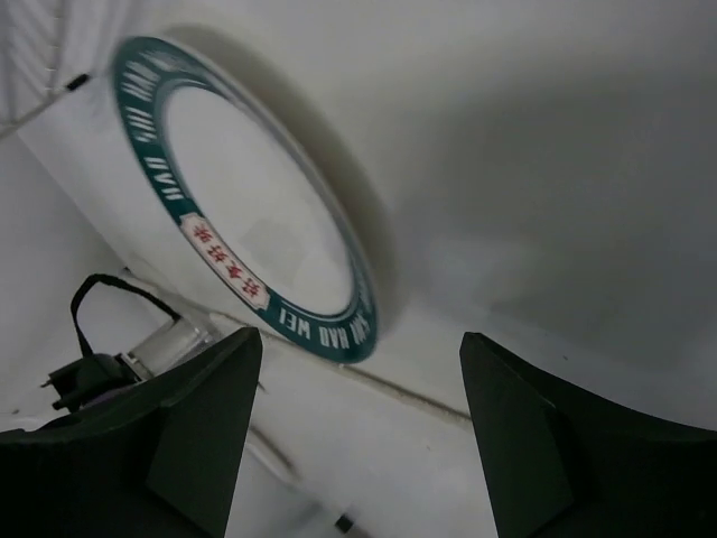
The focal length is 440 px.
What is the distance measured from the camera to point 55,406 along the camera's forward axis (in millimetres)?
436

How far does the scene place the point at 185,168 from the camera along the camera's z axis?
0.259m

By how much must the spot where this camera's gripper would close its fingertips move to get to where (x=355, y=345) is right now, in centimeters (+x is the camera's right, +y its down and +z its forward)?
(-0.3, 1.5, 7.7)

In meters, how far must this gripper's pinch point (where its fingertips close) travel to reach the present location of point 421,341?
0.066

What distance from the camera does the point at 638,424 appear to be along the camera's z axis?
0.068m

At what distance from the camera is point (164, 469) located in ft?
0.253

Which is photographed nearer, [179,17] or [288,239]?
[179,17]

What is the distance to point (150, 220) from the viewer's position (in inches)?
16.21

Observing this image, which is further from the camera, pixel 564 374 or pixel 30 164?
pixel 30 164

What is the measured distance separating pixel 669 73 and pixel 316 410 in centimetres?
40.3

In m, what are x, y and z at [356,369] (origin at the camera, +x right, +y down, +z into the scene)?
(-0.007, 0.062, 0.291)

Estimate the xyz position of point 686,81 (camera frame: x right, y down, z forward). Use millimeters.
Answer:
(57, -35, 78)

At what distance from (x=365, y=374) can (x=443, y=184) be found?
178mm

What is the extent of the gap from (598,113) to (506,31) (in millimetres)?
26

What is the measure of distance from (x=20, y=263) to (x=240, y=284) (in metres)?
0.635

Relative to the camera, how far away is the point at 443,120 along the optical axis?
0.391 ft

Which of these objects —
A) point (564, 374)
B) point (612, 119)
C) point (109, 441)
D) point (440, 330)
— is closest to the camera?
point (109, 441)

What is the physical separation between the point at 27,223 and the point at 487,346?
83.7cm

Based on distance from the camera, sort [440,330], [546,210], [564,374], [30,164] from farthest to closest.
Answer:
[30,164]
[440,330]
[564,374]
[546,210]

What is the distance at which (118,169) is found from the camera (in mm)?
376

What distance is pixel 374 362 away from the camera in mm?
263

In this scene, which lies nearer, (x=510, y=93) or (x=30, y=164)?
(x=510, y=93)

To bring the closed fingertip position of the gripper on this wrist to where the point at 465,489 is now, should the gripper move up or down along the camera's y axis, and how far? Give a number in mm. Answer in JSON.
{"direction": "down", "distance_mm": 120}

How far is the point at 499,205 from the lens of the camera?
125 millimetres

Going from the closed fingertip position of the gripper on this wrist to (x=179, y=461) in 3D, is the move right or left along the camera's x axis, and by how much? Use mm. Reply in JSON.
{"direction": "left", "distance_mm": 33}

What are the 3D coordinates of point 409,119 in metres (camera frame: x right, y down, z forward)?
(0.012, -0.045, 0.126)

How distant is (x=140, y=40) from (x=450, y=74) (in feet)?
0.425
